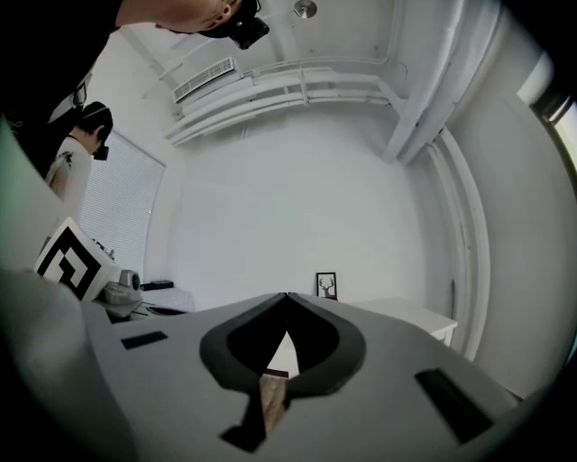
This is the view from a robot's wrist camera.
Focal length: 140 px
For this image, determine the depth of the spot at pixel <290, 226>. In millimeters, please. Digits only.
1150
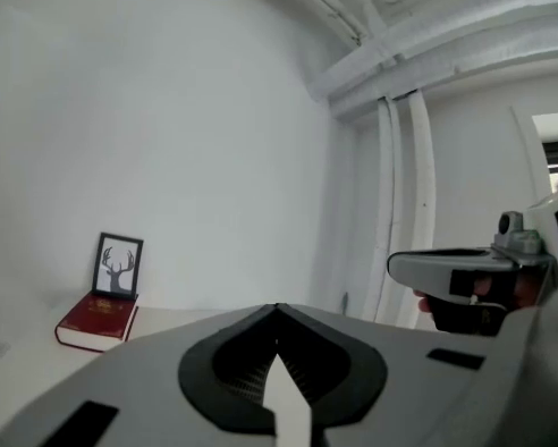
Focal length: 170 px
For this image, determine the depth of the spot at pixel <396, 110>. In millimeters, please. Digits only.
725
